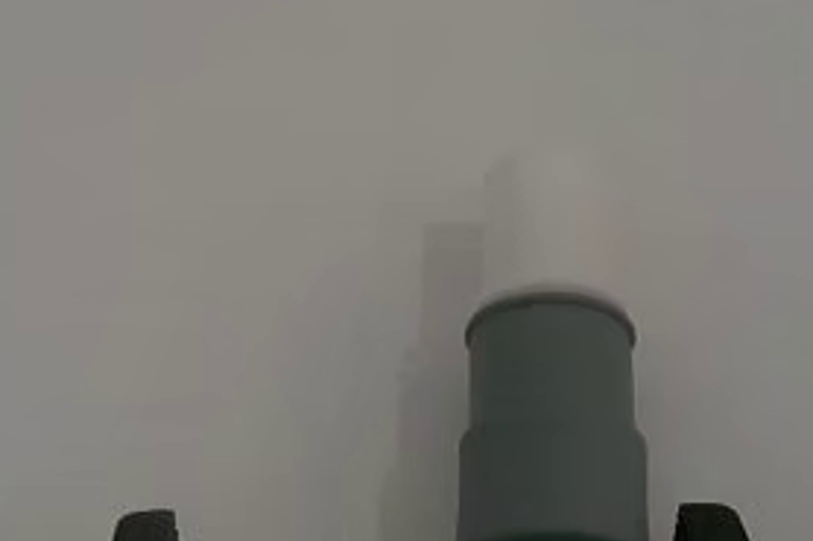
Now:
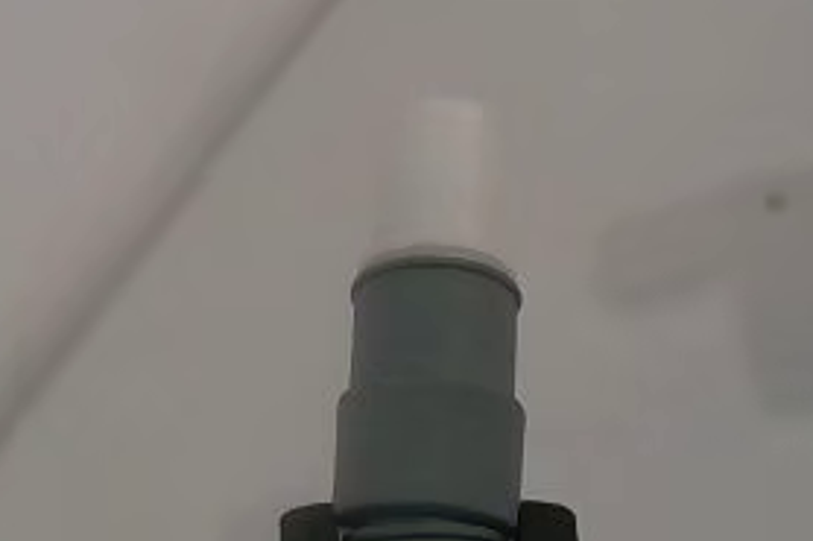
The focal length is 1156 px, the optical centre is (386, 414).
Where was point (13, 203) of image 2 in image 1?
out of view
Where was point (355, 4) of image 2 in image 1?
out of view
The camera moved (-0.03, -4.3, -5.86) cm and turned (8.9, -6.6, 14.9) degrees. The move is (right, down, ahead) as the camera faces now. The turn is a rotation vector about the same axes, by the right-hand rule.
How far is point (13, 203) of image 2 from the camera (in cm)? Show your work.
Same point in image 1: out of view, so can't triangulate
Depth by eye ≈ 29.7 cm
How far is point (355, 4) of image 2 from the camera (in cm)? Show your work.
Same point in image 1: out of view, so can't triangulate
Depth by eye ≈ 35.6 cm
